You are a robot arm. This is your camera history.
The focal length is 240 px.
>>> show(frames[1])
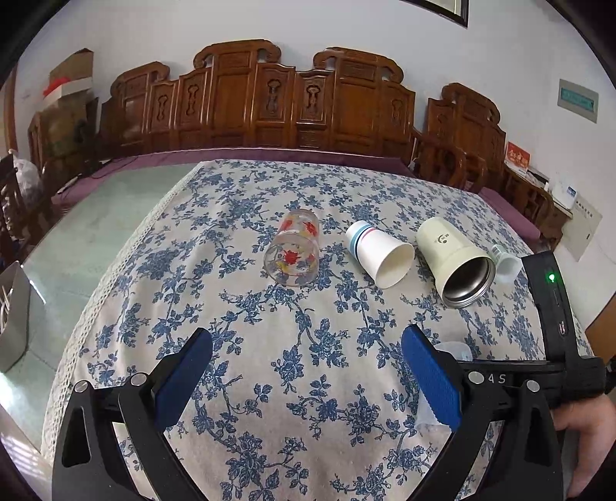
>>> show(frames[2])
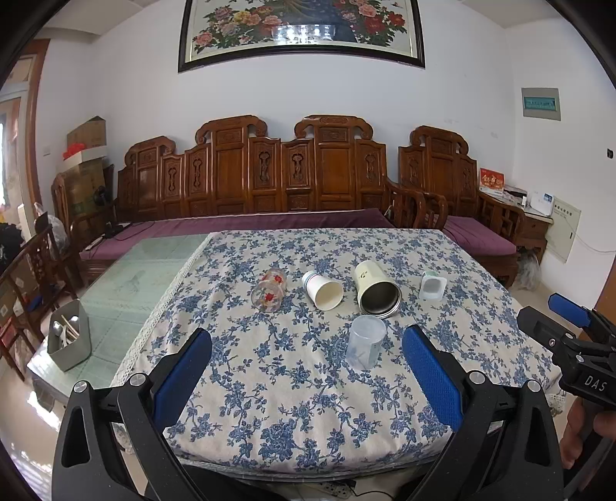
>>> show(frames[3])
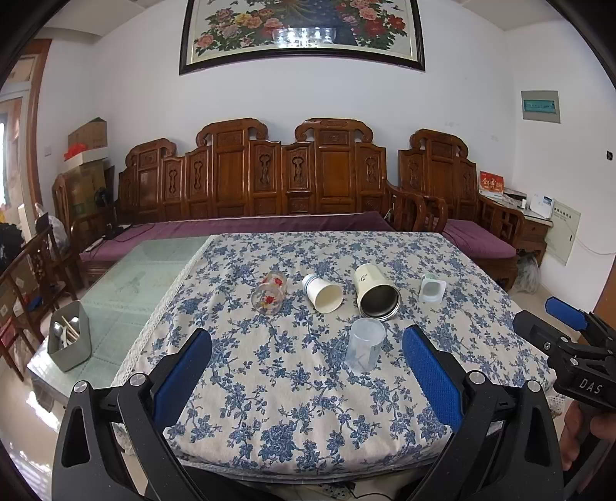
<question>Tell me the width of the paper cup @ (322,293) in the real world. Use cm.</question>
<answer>6.4 centimetres</answer>
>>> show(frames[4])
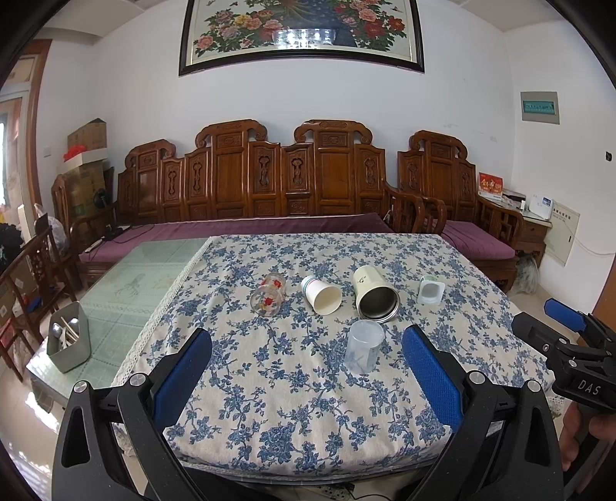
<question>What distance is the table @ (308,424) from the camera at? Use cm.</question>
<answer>28.6 centimetres</answer>
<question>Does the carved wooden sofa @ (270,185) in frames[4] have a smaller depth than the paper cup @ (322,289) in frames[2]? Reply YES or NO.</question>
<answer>NO</answer>
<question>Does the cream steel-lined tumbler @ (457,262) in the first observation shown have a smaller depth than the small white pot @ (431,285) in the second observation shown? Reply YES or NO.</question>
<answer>YES</answer>
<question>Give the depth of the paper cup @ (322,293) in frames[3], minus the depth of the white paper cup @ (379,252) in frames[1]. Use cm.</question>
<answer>21.0 centimetres</answer>
